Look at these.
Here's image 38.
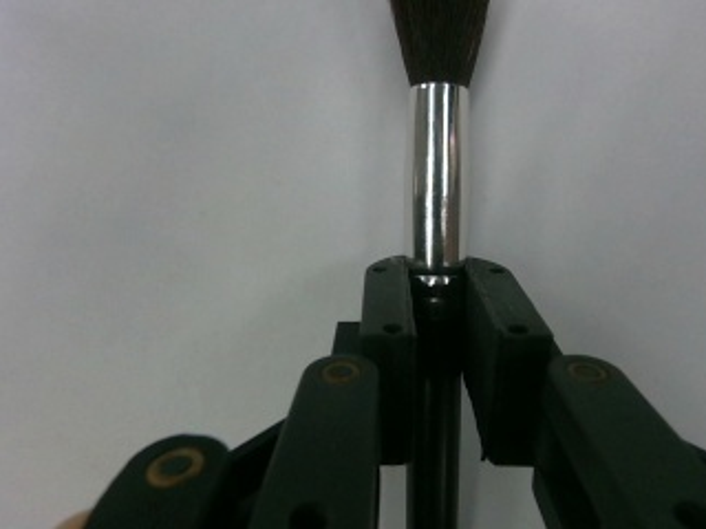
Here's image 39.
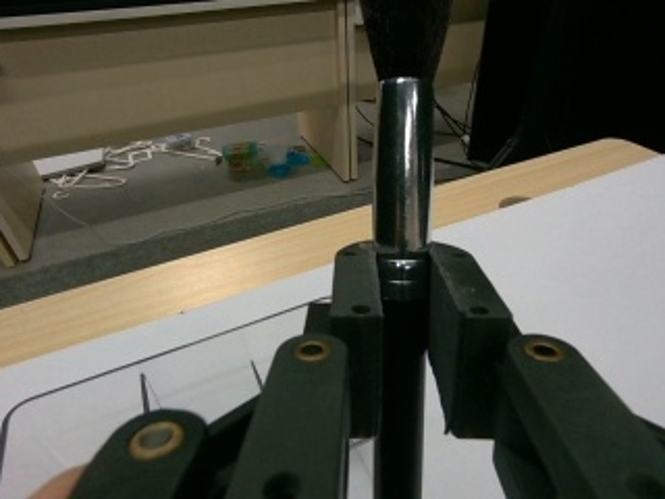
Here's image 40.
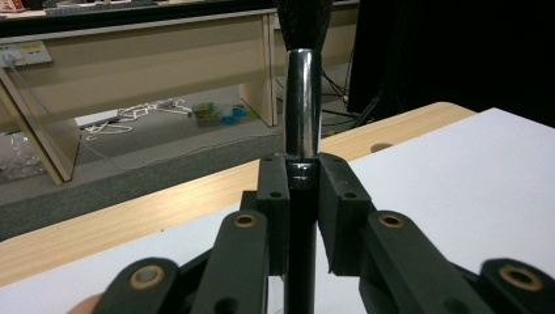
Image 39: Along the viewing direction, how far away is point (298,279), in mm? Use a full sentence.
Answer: From where the picture was taken, point (298,279) is about 366 millimeters away.
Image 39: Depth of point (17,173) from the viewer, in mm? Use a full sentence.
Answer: The estimated depth of point (17,173) from the camera is 1689 millimeters.
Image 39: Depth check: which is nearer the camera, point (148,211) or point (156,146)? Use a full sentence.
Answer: Of the two, point (148,211) and point (156,146), the one nearest the camera is point (148,211).
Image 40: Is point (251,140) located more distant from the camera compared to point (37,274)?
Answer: yes
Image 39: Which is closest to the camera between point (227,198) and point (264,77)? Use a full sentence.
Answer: Of the two, point (227,198) and point (264,77), the one nearest the camera is point (264,77).
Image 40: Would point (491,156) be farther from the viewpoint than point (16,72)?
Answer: no
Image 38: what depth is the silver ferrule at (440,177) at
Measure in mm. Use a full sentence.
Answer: Looking through the camera, the silver ferrule at (440,177) is about 90 millimeters away.
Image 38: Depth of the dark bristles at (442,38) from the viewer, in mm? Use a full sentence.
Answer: The dark bristles at (442,38) lies at roughly 86 millimeters from the camera.
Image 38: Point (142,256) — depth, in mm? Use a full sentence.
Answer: The distance between the lens and point (142,256) is 121 millimeters.
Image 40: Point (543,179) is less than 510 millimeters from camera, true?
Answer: yes
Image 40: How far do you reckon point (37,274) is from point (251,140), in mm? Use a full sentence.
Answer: A straight line from point (37,274) to point (251,140) would be 1472 millimeters long.
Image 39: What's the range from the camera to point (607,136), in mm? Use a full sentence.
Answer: Along the camera's viewing axis, point (607,136) is 1180 millimeters out.
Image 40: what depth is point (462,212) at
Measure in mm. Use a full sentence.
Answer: From the lens, point (462,212) is about 319 millimeters away.
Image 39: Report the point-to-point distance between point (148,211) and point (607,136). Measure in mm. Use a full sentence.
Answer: From point (148,211) to point (607,136) it is 1574 millimeters.
